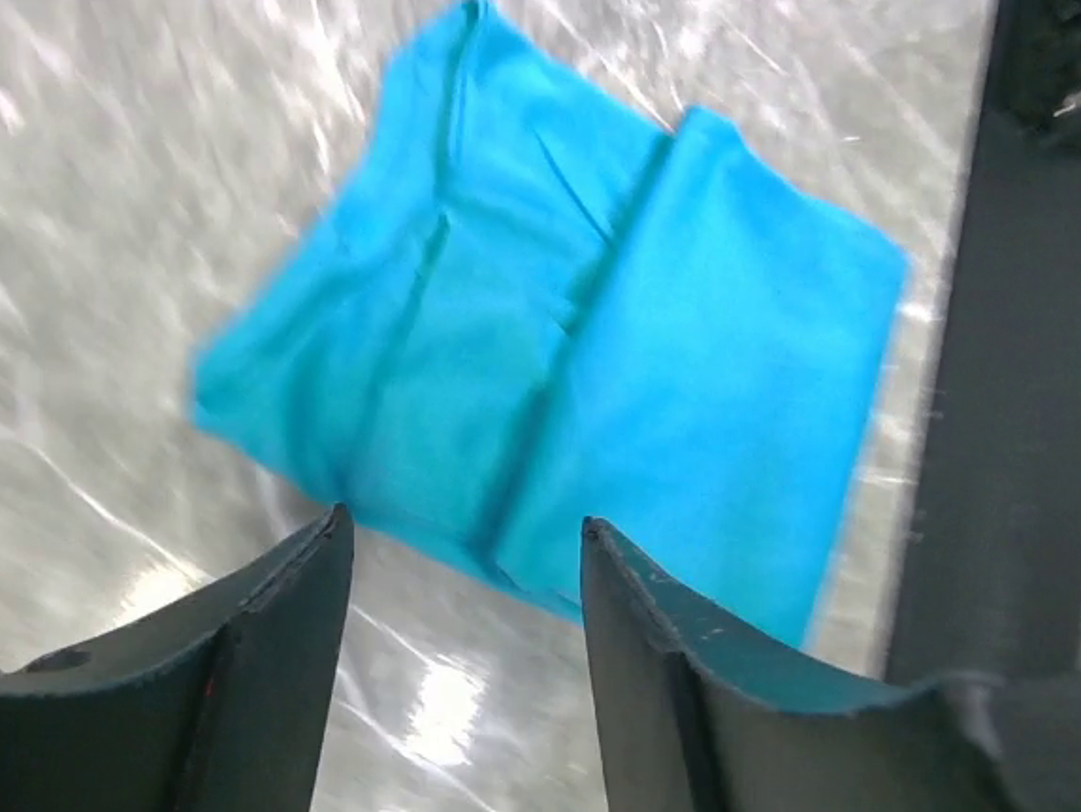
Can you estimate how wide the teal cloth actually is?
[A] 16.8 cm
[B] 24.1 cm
B
